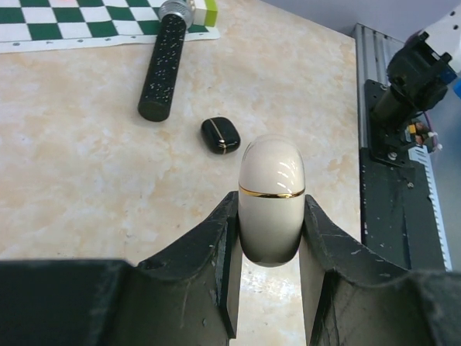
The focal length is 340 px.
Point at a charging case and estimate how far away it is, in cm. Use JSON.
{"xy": [220, 135], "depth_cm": 42.3}
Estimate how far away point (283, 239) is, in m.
0.10
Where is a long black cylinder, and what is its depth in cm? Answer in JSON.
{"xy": [160, 70], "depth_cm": 44.0}
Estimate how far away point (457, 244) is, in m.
0.47
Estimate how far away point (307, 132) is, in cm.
51.3
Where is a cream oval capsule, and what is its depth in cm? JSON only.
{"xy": [270, 171], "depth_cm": 10.6}
